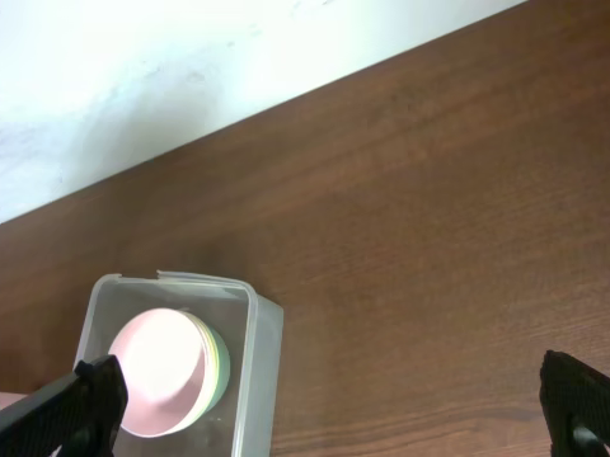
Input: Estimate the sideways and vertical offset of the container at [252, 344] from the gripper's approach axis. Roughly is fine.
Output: 0.06 meters left and 0.18 meters down
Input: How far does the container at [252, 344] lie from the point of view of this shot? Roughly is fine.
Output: 0.37 meters
